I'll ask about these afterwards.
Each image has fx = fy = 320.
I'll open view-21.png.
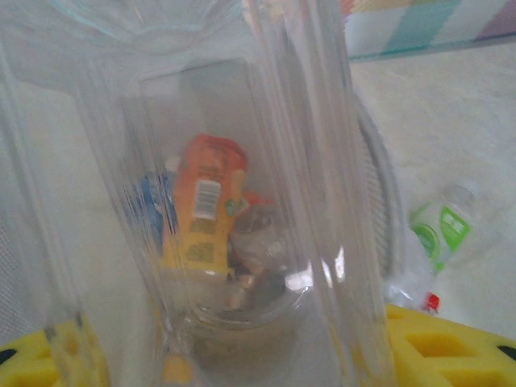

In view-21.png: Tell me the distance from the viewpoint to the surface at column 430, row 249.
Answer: 36.8 centimetres
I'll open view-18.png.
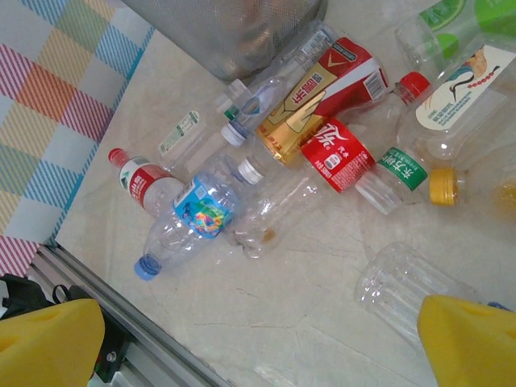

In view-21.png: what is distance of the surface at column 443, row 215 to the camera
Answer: 38.2 centimetres
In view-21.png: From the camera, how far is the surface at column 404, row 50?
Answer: 53.4 centimetres
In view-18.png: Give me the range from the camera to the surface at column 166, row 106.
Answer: 60.3 centimetres
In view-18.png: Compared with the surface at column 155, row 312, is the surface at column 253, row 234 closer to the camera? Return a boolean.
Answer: true
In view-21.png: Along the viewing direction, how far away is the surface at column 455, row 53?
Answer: 52.8 centimetres
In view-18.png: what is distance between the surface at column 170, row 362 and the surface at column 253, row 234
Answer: 19.6 centimetres
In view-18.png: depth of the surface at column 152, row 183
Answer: 43.3 centimetres
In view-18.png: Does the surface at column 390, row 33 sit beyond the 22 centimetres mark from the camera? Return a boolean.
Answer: true
